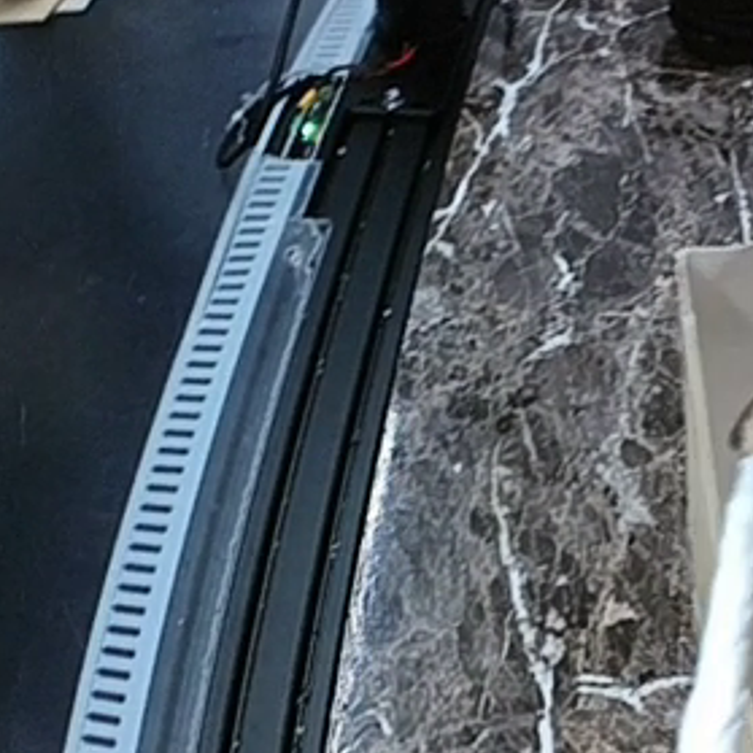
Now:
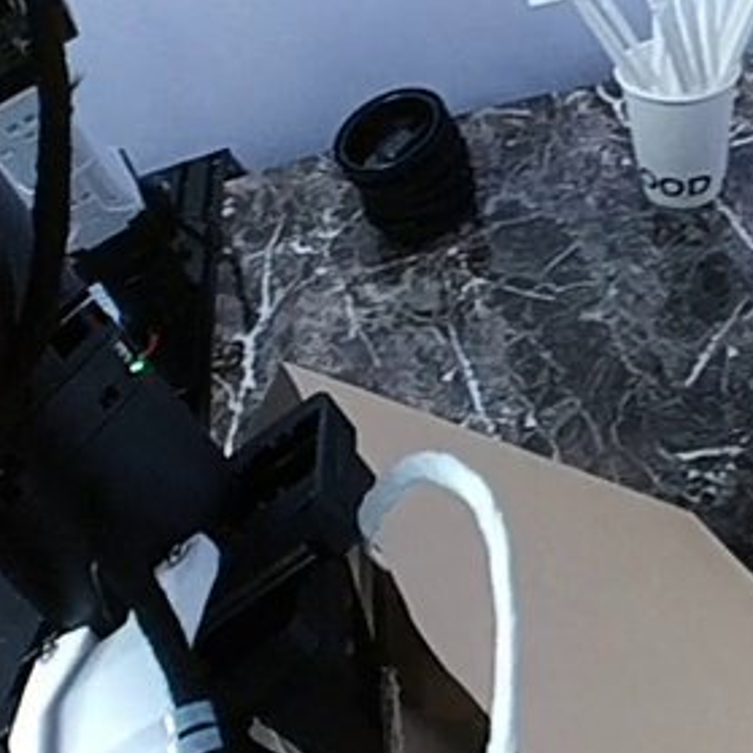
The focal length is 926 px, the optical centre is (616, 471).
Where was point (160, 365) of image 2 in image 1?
[407, 81]
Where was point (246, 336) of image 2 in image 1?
[509, 84]
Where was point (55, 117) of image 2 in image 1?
moved
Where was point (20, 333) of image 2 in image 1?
moved
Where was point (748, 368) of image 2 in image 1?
out of view
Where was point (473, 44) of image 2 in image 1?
out of view
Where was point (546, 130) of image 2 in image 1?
out of view
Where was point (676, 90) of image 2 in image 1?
out of view
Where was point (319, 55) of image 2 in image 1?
out of view
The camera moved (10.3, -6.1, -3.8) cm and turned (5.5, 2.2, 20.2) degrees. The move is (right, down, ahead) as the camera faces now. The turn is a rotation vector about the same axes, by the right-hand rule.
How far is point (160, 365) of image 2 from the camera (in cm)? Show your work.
Match in image 1: (407, 81)
Lens distortion: too large to triangulate
Depth ≈ 63.0 cm
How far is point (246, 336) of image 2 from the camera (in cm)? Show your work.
Match in image 1: (509, 84)
Lens distortion: too large to triangulate
Depth ≈ 65.0 cm
